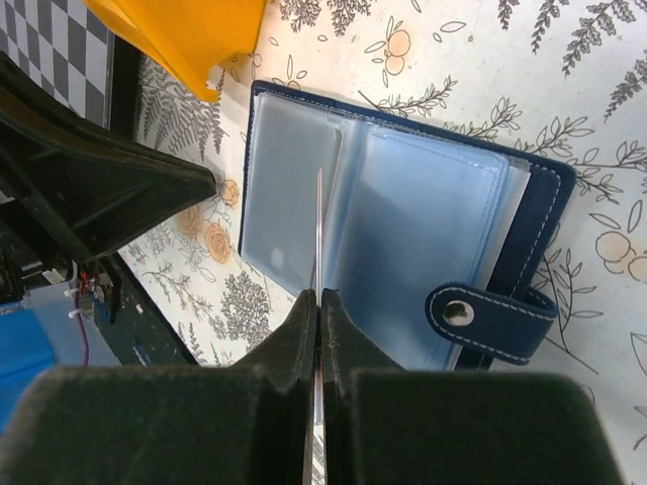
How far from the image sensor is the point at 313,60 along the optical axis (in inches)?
7.24

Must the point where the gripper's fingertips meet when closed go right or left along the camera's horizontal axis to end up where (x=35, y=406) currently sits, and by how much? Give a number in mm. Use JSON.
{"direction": "left", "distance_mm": 22}

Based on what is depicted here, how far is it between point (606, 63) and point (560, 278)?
0.067m

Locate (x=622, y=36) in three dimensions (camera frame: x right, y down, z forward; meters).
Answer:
(0.084, -0.059, 0.111)

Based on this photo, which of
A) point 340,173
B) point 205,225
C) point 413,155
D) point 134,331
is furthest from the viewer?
point 134,331

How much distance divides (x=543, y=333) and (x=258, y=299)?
168 mm

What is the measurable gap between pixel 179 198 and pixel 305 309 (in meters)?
0.149

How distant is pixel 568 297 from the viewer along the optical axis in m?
0.133

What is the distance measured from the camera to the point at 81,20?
0.959 ft

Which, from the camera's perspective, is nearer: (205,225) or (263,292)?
(263,292)

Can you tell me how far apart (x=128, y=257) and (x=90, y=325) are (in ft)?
0.645

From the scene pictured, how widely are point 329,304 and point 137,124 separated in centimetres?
26.6

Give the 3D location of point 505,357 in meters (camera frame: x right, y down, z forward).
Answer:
(0.060, 0.036, 0.129)

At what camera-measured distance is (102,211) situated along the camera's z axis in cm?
21.1

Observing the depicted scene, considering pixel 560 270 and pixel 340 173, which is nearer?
pixel 560 270

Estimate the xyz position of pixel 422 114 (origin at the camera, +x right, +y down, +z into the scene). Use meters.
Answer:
(0.038, -0.052, 0.154)

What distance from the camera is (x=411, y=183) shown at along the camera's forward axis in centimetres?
15.0

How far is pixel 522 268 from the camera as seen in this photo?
131 millimetres

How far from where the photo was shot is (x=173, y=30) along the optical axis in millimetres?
166

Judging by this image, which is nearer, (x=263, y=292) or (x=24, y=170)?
(x=24, y=170)

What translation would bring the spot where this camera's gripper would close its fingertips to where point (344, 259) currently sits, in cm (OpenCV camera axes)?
(1.1, -1.4, 3.3)

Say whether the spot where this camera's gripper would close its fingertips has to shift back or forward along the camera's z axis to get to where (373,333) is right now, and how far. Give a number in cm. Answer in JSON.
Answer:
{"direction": "forward", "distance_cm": 2.8}

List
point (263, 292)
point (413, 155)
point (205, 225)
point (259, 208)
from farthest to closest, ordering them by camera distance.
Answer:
1. point (205, 225)
2. point (263, 292)
3. point (259, 208)
4. point (413, 155)

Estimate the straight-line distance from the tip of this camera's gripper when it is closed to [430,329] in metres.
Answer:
0.045

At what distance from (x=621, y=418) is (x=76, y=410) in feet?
0.524

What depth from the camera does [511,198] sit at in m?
0.128

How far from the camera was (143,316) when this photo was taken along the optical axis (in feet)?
1.271
